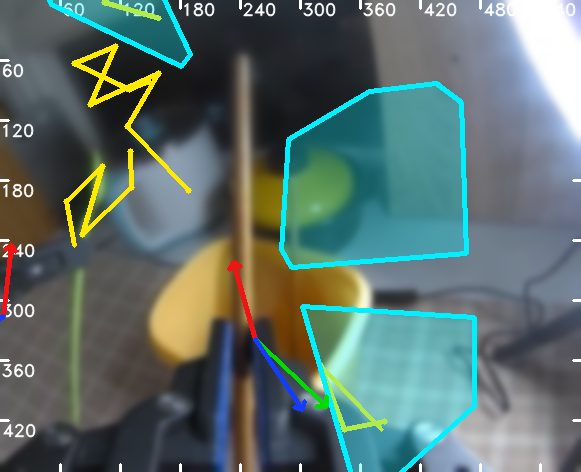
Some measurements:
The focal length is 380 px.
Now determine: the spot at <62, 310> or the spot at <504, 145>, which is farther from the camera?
The spot at <62, 310>
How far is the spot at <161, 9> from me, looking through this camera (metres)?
Around 0.488m
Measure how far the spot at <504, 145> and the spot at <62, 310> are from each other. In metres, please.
Around 0.637m
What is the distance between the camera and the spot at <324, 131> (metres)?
Around 0.577m
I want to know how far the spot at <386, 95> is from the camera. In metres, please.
Around 0.395m
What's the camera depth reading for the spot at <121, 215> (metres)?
Around 0.446m
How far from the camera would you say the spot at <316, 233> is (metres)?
Around 0.404m
